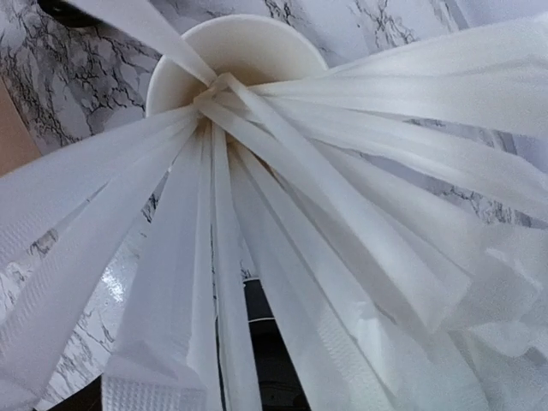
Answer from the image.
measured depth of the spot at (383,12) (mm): 235
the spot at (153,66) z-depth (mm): 219
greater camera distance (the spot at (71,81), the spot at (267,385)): spot at (71,81)
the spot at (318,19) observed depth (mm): 230
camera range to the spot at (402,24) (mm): 239
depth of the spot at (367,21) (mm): 235
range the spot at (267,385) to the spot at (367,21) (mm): 304
